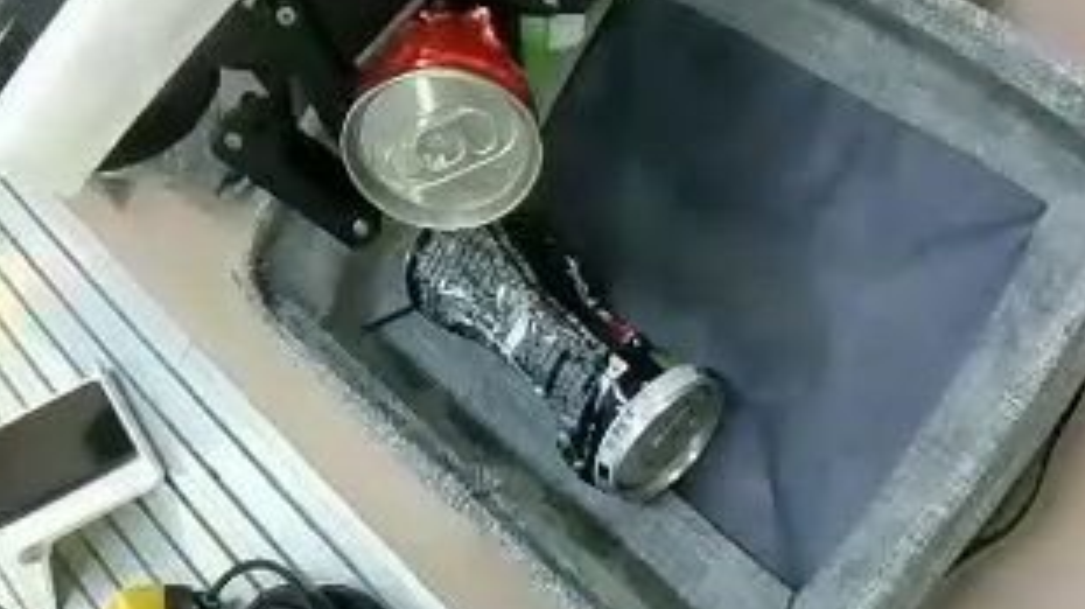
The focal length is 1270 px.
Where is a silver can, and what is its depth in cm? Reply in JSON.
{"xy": [561, 358], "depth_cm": 45.4}
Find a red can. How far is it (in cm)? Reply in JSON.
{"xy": [446, 131], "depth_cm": 33.0}
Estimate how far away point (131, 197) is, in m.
0.692
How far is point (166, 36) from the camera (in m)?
0.248
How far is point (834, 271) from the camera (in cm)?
43.4
